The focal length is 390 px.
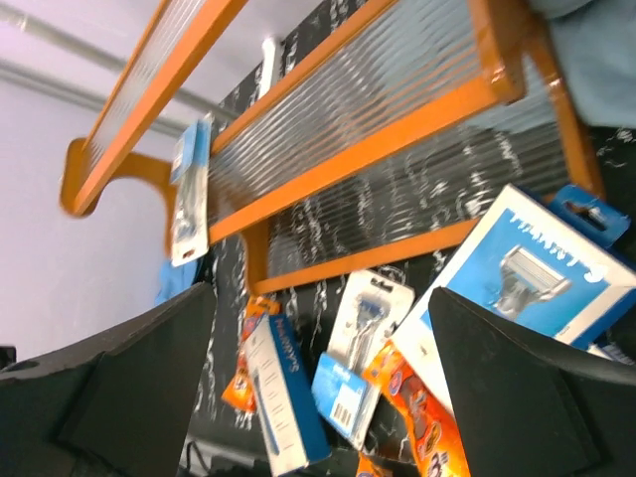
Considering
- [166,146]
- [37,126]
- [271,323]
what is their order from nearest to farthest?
[271,323], [37,126], [166,146]

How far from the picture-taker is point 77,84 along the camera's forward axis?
85.0 cm

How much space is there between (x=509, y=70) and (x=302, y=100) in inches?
8.66

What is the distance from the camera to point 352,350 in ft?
1.587

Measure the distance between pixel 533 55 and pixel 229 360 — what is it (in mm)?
640

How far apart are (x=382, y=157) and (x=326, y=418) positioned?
0.352 m

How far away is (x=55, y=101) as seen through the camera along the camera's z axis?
2.718ft

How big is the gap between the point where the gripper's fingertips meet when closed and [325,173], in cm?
20.2

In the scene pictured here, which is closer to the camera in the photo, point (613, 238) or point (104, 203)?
point (613, 238)

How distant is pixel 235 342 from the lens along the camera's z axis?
2.300 ft

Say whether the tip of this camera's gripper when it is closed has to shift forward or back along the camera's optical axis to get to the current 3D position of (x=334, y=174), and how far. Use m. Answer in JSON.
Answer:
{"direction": "forward", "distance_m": 0.178}

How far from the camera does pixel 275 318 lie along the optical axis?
1.748 ft

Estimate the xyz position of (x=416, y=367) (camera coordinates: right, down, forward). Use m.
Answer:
(0.091, 0.120, 0.374)

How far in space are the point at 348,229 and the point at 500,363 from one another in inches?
17.39

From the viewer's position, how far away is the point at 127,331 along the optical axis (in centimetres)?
9.6

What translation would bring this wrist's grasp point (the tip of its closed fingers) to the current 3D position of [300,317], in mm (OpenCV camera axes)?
(-30, 91, 426)

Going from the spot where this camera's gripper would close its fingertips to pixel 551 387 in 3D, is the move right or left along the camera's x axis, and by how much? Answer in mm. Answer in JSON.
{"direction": "right", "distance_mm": 42}

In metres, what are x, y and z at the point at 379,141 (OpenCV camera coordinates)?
(0.042, -0.075, 0.288)

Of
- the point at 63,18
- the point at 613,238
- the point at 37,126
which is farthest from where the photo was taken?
the point at 37,126

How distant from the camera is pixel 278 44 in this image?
74.7 centimetres

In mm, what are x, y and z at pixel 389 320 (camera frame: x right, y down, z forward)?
(78, 90, 452)

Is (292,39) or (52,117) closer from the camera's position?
(292,39)

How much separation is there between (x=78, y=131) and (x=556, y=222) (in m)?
0.934

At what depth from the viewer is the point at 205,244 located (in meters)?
0.479

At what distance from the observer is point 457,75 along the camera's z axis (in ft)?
0.812

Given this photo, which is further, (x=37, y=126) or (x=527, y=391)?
(x=37, y=126)

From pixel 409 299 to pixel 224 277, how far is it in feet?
1.460
